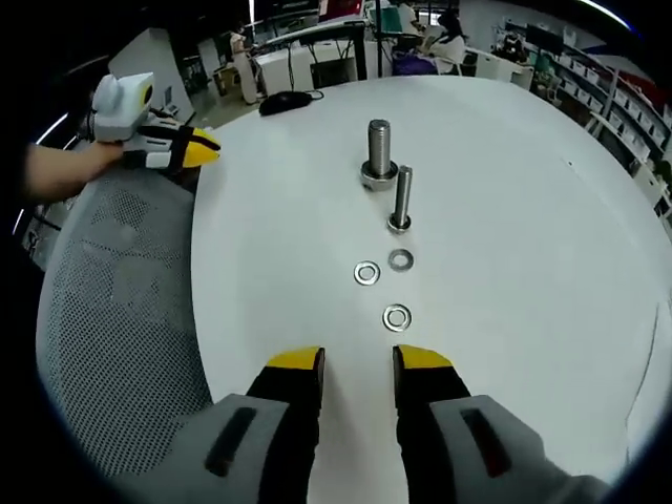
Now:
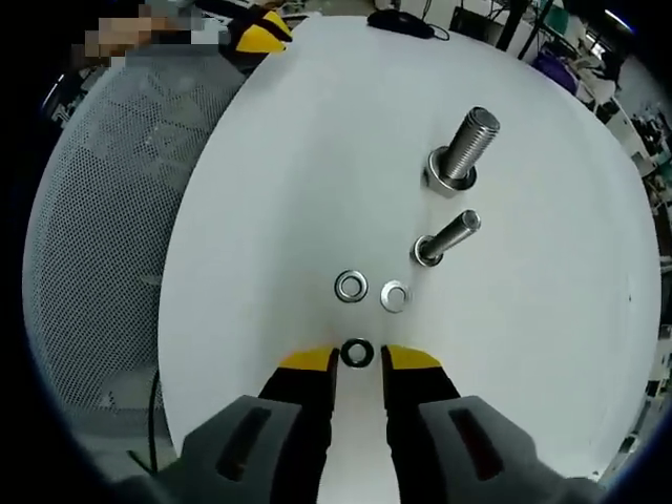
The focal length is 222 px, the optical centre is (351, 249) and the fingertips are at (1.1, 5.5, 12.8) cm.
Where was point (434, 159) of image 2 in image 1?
[365, 171]
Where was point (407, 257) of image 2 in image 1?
[388, 234]
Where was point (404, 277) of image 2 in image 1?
[395, 246]
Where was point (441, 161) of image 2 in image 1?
[370, 169]
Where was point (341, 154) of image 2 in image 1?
[302, 204]
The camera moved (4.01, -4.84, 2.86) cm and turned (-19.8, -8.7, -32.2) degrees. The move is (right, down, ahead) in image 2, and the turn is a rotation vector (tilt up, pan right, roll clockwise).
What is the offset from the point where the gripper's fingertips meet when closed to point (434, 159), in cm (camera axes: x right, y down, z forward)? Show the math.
Same point in image 1: (365, 171)
Lens distortion: too large to triangulate
Depth by eye ≈ 13.6 cm
Right of the camera ≈ 5.7 cm
Down from the camera ≈ -6.2 cm
Offset = (right, down, depth) - fingertips = (5.7, -6.2, 13.6) - (1.1, 5.5, 12.8) = (4.6, -11.7, 0.8) cm
If I closed now, would that point be between the fingertips? no
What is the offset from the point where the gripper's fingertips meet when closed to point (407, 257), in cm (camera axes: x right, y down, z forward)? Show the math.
Same point in image 1: (388, 234)
Lens distortion: small
Corrected for the turn = (388, 234) rotated by (19.8, 8.7, 32.2) degrees = (451, 189)
Disparity in y = 189 - 257 = -68 px
Pixels from centre = 189 - 249 = -60 px
Depth = (focal length × move down - pixels from centre × move ahead) / disparity = (222 × (-4.84) - (-60) × 2.86) / (-68) = (-1074.48 - (-171.6)) / (-68) = -902.88 / (-68) = 13.3 cm
Right of the camera = (x - centre x) × depth / focal length = (407 - 351) × 13.3 / 222 = 3.4 cm
Down from the camera = (y - centre y) × depth / focal length = (257 - 249) × 13.3 / 222 = 0.5 cm
Offset = (right, down, depth) - fingertips = (3.4, 0.5, 13.3) - (1.1, 5.5, 12.8) = (2.3, -5.0, 0.5) cm
If I closed now, would that point be between the fingertips? no
